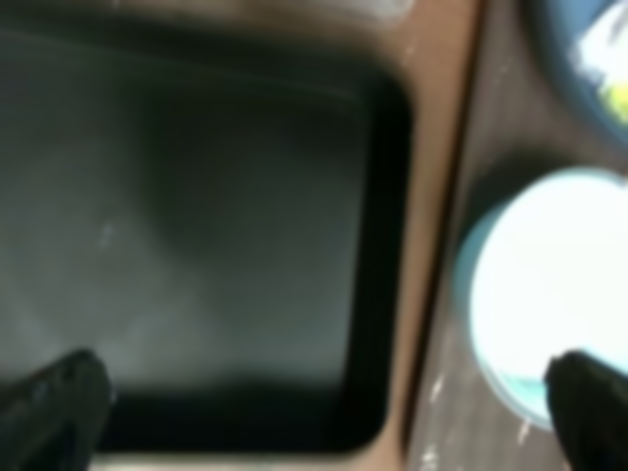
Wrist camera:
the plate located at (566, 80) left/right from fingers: right 0.131 metres
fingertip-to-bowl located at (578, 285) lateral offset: right 0.149 metres
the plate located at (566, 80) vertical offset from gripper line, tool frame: up 0.014 metres
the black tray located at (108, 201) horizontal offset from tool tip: left 0.101 metres
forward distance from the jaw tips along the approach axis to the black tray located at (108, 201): 0.137 metres
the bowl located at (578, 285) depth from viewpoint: 0.290 metres
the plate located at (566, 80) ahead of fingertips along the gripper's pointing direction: 0.200 metres
